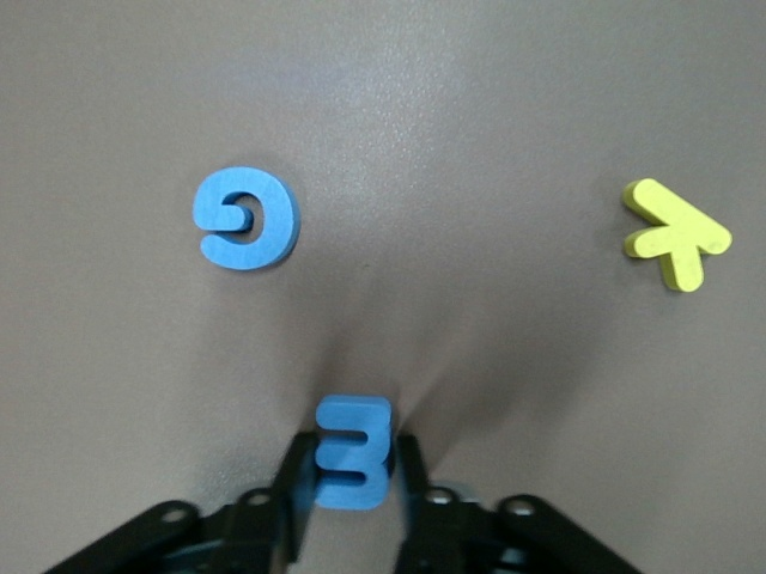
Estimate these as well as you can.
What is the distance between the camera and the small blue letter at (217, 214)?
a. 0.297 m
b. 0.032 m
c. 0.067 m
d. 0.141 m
d

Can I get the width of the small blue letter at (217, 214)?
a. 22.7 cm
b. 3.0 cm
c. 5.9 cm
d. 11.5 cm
b

